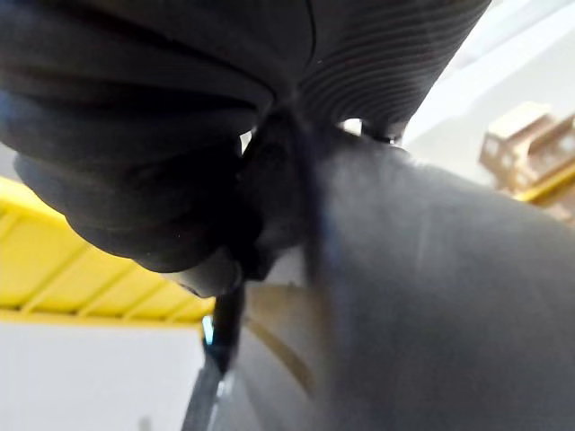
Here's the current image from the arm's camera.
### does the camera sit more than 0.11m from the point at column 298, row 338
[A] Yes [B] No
B

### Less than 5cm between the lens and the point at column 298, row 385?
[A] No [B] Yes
A

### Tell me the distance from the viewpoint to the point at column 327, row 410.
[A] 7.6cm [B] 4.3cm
A

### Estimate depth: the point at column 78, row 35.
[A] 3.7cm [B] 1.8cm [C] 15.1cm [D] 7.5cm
A

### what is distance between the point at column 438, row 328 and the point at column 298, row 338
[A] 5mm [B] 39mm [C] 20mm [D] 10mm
B

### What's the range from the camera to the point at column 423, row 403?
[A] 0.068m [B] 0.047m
A

